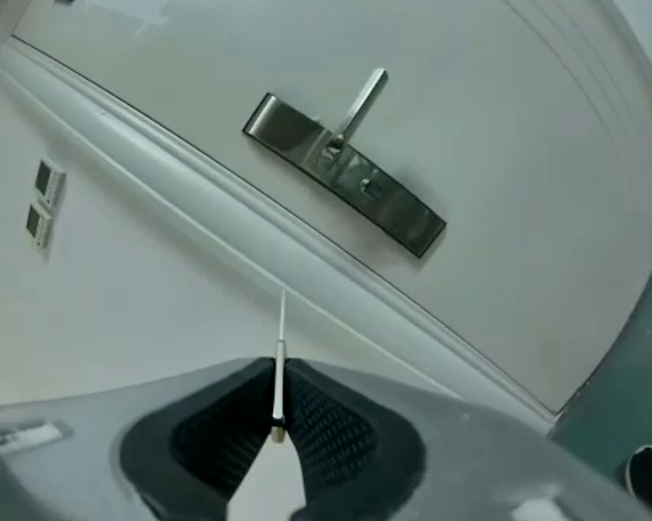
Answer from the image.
What's the z-distance of the point at column 296, row 227 from the camera in centimetres? Roughly is fine. -> 34 centimetres
Any lock plate in view? -> yes
What's the depth of the point at column 127, row 227 in this frame in centimetres? Roughly is fine. -> 32 centimetres
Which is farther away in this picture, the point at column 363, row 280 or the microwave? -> no microwave visible
